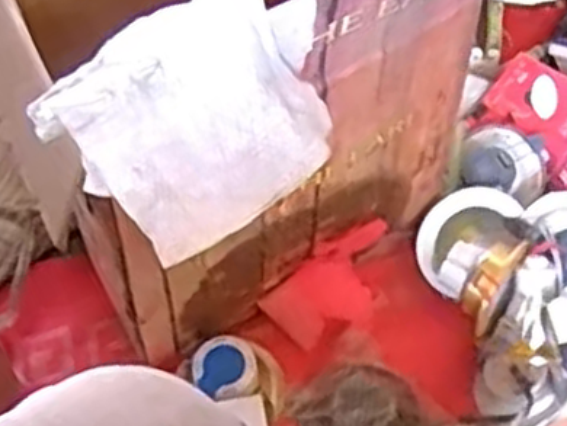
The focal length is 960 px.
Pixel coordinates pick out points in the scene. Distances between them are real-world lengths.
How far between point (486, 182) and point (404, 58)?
29.9cm

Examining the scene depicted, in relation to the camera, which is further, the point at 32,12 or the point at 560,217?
the point at 560,217

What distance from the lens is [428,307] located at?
92.9cm

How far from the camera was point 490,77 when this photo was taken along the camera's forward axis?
3.365 feet

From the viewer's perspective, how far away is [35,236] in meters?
0.96

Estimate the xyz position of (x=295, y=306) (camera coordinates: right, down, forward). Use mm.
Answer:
(11, 81, 859)

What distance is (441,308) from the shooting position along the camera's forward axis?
926 mm

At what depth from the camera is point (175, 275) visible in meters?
0.76

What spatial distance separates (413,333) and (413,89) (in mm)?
306

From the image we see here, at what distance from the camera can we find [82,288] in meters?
0.94

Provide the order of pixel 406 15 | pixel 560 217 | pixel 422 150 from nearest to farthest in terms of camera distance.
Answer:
pixel 406 15
pixel 422 150
pixel 560 217

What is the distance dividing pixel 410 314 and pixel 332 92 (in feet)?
1.19

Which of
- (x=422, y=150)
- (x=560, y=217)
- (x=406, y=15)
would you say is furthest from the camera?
(x=560, y=217)

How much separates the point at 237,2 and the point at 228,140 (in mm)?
71

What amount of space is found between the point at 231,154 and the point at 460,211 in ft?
1.47

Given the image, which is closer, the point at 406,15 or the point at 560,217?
the point at 406,15

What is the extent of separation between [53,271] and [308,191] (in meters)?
0.34

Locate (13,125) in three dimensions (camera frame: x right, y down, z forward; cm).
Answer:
(-28.5, -9.2, 100.9)

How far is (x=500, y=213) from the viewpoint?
0.90 m

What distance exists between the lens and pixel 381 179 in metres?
0.79

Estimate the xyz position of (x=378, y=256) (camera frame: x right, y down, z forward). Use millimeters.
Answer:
(92, 41, 944)

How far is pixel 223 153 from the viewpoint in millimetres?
492
